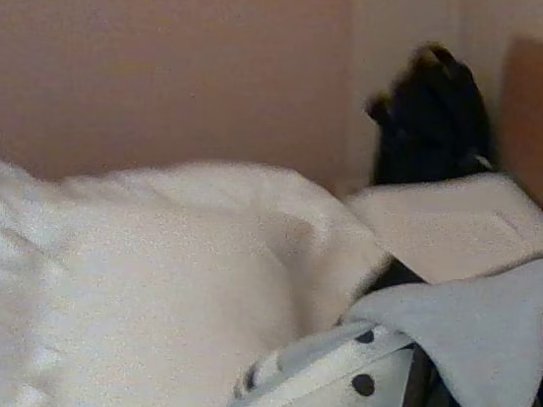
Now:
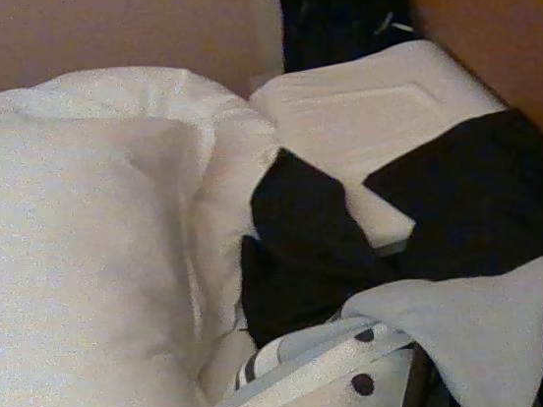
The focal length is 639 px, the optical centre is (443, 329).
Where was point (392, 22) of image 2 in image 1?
[474, 154]
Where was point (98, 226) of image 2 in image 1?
[246, 300]
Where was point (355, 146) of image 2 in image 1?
[445, 259]
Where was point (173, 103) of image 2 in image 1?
[288, 201]
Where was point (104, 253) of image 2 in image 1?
[250, 322]
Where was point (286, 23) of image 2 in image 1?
[384, 145]
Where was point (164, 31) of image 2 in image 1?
[269, 134]
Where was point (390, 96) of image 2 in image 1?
[473, 219]
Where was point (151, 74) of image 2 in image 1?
[267, 173]
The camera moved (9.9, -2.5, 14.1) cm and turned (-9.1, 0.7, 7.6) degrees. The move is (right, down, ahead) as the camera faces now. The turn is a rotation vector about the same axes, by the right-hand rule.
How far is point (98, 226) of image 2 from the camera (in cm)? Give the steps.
Same point in image 1: (246, 300)
Lens distortion: small
Corrected for the turn = (246, 300) rotated by (9.1, -0.7, -7.6) degrees = (225, 224)
Parallax in x = 225 - 98 = 127 px
Pixels from centre = 225 - 443 = -218 px
Depth = (focal length * move right - pixels from centre * move ahead) / parallax = (639 * 9.9 - (-218) * 14.1) / 127 = (6326.1 - (-3073.8)) / 127 = 9399.9 / 127 = 74.0 cm
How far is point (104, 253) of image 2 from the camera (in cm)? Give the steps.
Same point in image 1: (250, 322)
Lens distortion: small
Corrected for the turn = (250, 322) rotated by (9.1, -0.7, -7.6) degrees = (233, 246)
Parallax in x = 233 - 104 = 129 px
Pixels from centre = 233 - 443 = -210 px
Depth = (focal length * move right - pixels from centre * move ahead) / parallax = (639 * 9.9 - (-210) * 14.1) / 129 = (6326.1 - (-2961)) / 129 = 9287.1 / 129 = 72.0 cm
